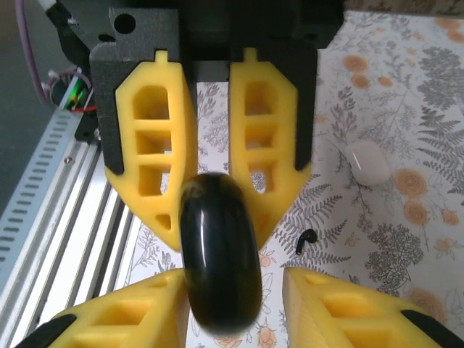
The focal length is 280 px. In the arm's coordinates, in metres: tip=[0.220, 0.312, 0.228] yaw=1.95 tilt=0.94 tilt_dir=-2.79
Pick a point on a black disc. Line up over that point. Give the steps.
Black disc: at (220, 254)
Where the gripper would land: (237, 281)
Offset right in the picture ≈ -0.005 m
Offset up in the picture ≈ 0.003 m
Picture right, in the arm's axes = (cos(yaw), sin(yaw)) = (cos(1.95), sin(1.95)) = (-0.370, 0.929)
Picture up, in the arm's axes = (-sin(yaw), cos(yaw)) = (-0.929, -0.370)
Move = offset right * picture right + offset up * picture up = -0.005 * (-0.370, 0.929) + 0.003 * (-0.929, -0.370) = (-0.001, -0.006) m
Target = tip + move = (0.220, 0.312) + (-0.001, -0.006) = (0.219, 0.306) m
Distance to move = sqrt((-0.001)^2 + (-0.006)^2) = 0.006 m
Lined up to begin with (within 0.02 m)? 0.006 < 0.02, so yes
